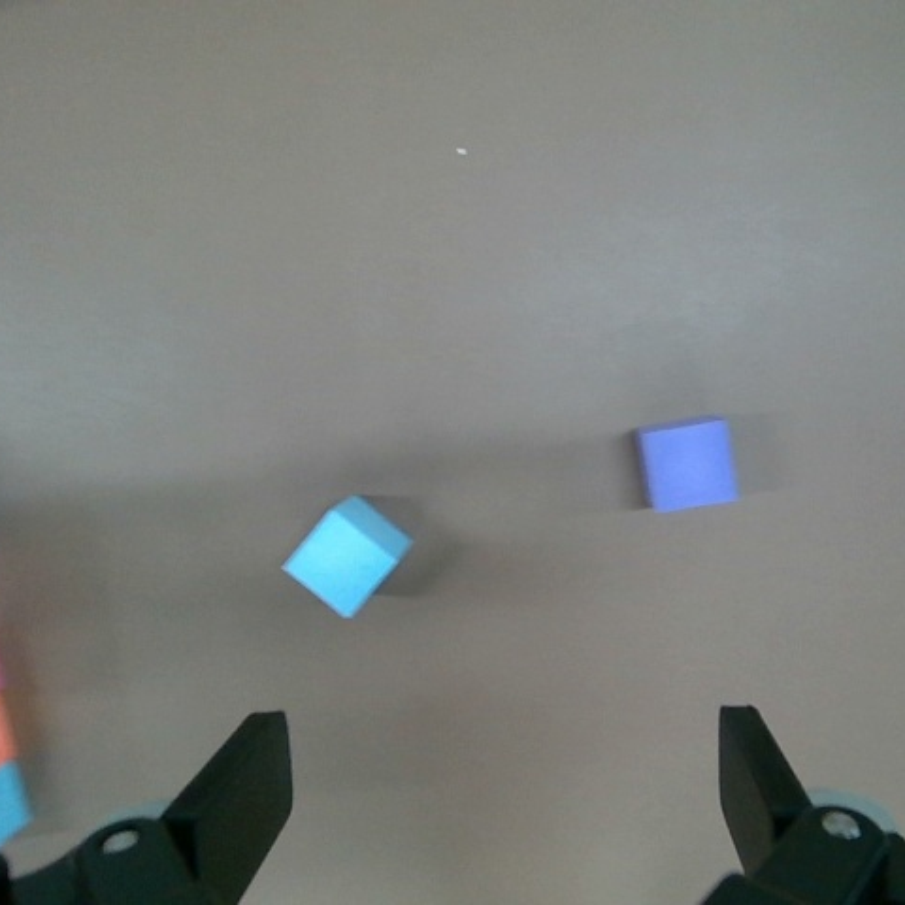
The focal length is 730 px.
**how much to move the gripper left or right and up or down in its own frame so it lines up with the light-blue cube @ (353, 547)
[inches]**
5.2 inches to the left; 2.0 inches down.

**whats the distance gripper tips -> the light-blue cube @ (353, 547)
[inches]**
15.6 inches.

